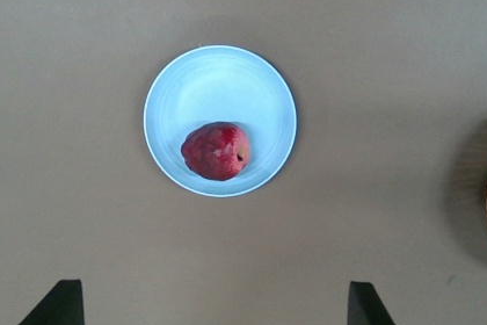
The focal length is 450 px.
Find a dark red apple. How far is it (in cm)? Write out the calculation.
Location: (215, 150)
Opposite edges: (187, 166), (247, 137)
Apparent size = sqrt((247 - 187)^2 + (166 - 137)^2) = 67 px
True size: about 8.5 cm
Distance = focal length * true size / apparent size = 450 * 8.5 / 67 = 57.1 cm
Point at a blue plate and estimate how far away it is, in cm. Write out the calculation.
Location: (212, 84)
Opposite edges: (144, 121), (296, 121)
Apparent size = 296 - 144 = 152 px
True size: about 19.8 cm
Distance = focal length * true size / apparent size = 450 * 19.8 / 152 = 58.6 cm
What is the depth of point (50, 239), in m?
0.64
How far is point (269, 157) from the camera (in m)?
0.60
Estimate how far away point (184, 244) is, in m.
0.64
